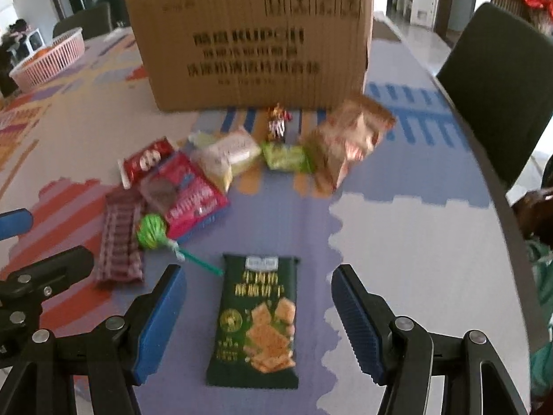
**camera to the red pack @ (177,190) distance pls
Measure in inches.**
8.3 inches

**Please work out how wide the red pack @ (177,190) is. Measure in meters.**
0.046 meters

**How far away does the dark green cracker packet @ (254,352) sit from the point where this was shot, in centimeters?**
13.6 centimeters

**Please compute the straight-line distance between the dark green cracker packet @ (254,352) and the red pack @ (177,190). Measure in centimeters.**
13.4 centimeters

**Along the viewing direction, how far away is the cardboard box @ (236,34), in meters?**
0.218 meters

